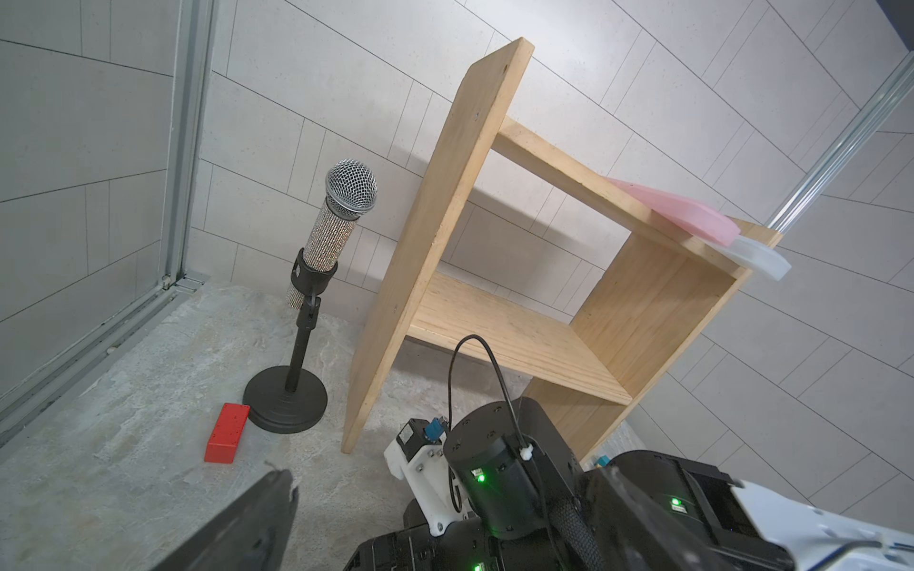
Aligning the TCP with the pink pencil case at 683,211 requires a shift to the right.
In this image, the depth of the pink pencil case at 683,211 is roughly 32 cm.
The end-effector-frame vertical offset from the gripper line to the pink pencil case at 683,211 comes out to 2 cm up.
